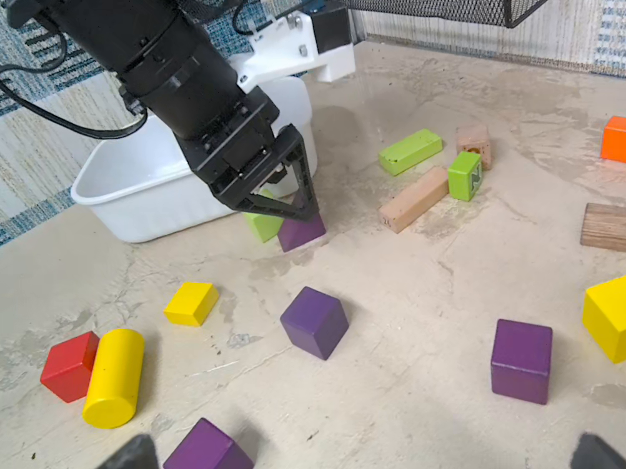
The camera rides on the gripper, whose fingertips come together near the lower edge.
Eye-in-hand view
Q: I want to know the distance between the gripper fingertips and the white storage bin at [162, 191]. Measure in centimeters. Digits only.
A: 36.0
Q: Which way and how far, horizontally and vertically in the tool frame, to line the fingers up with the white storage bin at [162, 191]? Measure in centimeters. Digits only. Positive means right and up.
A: [-19.2, -6.0]
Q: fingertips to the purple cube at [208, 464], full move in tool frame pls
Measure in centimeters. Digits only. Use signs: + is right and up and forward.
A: [-8.4, -11.5, 8.2]
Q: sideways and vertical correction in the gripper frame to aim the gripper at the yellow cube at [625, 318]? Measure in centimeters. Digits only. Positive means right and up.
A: [13.9, -5.6]
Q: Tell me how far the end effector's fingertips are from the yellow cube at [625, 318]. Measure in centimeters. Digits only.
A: 19.4
